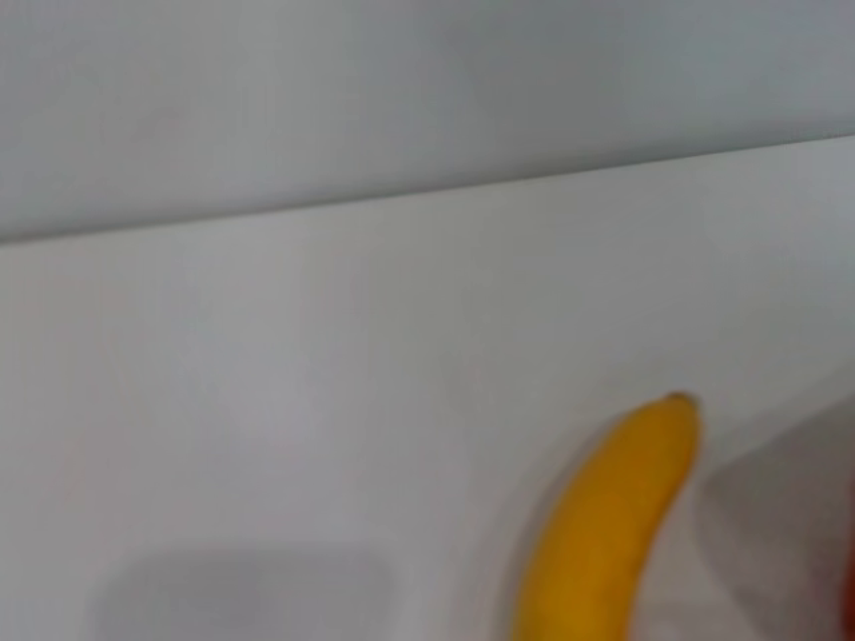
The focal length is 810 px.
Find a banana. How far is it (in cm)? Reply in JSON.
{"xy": [608, 536], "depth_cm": 31.2}
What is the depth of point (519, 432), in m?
0.38
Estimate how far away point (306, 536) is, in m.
0.34
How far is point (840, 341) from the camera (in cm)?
42.9
